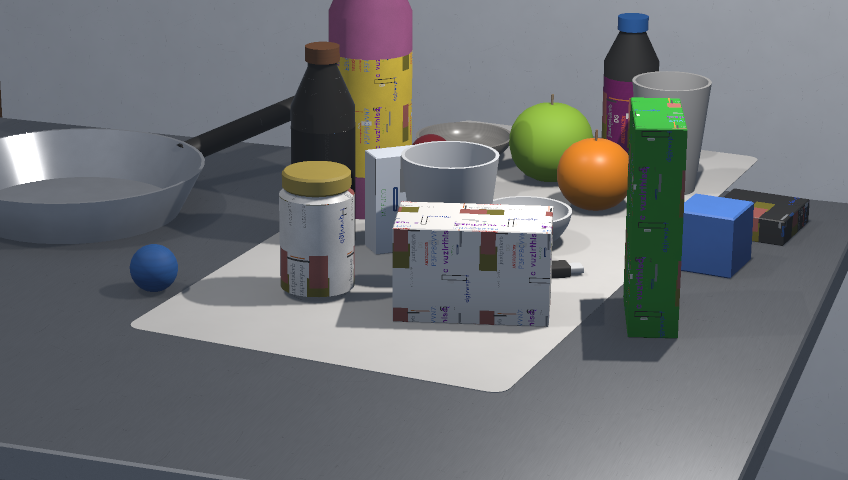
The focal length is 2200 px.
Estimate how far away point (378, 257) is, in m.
1.91
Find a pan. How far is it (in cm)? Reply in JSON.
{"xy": [107, 177], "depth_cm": 211.6}
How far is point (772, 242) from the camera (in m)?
1.95
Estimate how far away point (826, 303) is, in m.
1.84
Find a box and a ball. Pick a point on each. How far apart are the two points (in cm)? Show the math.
Box: pixel (472, 263), depth: about 174.1 cm
Ball: pixel (153, 268), depth: about 180.3 cm
Gap in the image plane: about 26.0 cm
Depth gap = 180.3 - 174.1 = 6.2 cm
Straight-line distance = sqrt(gap in the image plane^2 + depth gap^2) = sqrt(26.0^2 + 6.2^2) = 26.7 cm
